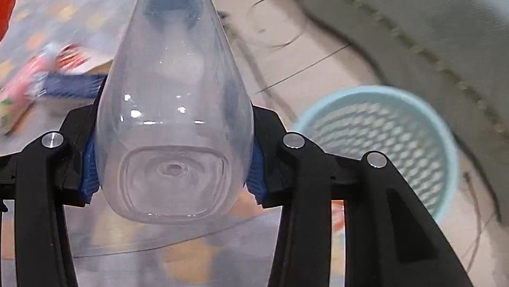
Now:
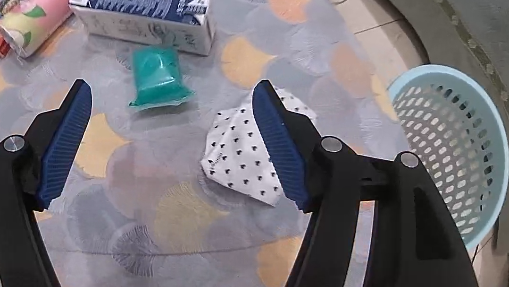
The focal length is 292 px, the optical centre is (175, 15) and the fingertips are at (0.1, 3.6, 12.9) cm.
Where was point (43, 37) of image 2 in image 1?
[14, 119]
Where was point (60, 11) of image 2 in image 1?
[23, 100]
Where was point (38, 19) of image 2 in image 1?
[10, 106]
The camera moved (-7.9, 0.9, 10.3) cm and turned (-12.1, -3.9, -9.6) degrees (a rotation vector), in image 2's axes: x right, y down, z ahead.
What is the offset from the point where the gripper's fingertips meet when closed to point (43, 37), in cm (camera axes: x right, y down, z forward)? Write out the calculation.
In image 1: (14, 119)
Lens distortion: too large to triangulate
Depth ≈ 28.3 cm
Right of the camera ≈ -13.8 cm
Down from the camera ≈ 2.3 cm
Offset = (right, down, depth) - fingertips = (-13.8, 2.3, 28.3) - (0.1, 3.6, 12.9) = (-13.9, -1.3, 15.4) cm
Would closing now pinch that exact spot? no
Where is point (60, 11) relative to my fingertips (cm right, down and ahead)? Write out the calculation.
In image 1: (23, 100)
Lens distortion: too large to triangulate
Depth ≈ 29.6 cm
Right of the camera ≈ -12.3 cm
Down from the camera ≈ -0.4 cm
Offset = (right, down, depth) - fingertips = (-12.3, -0.4, 29.6) - (0.1, 3.6, 12.9) = (-12.4, -4.0, 16.7) cm
Would closing now pinch that exact spot? no
